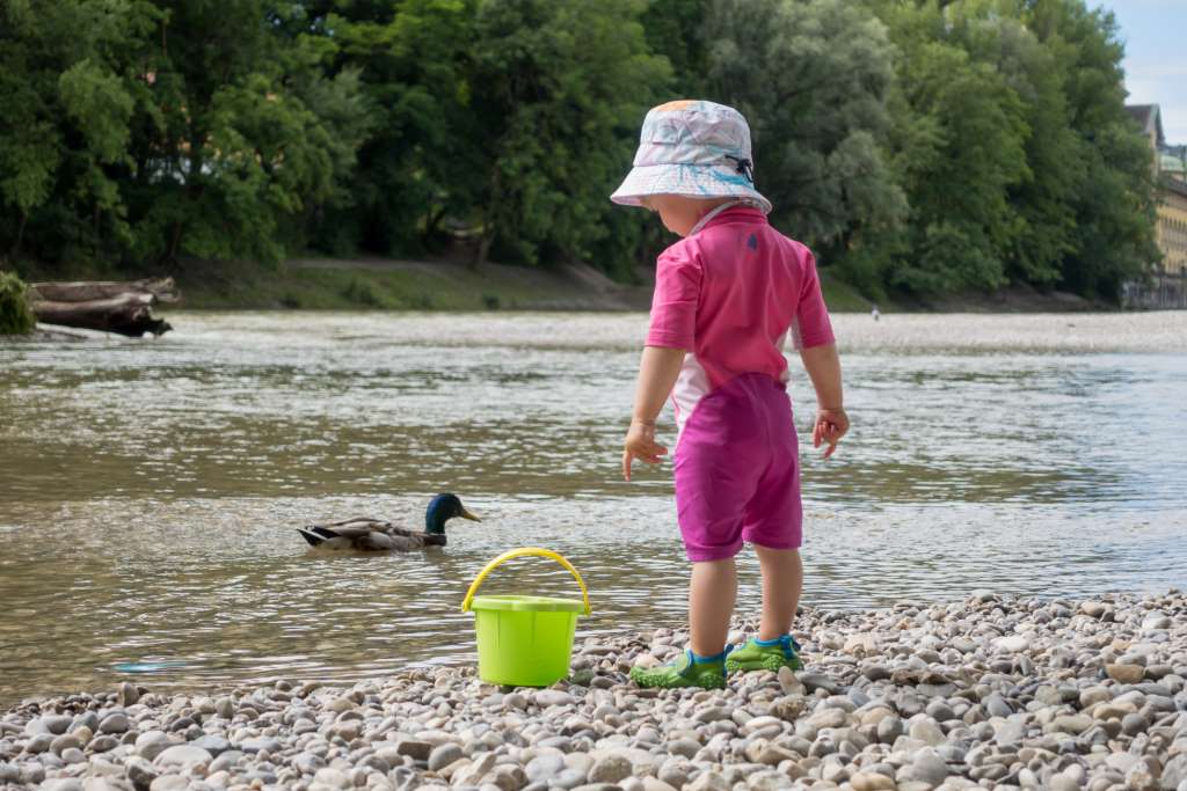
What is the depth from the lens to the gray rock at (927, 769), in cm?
402.0
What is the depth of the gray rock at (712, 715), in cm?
460.2
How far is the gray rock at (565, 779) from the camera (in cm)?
393.6
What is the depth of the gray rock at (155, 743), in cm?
430.1
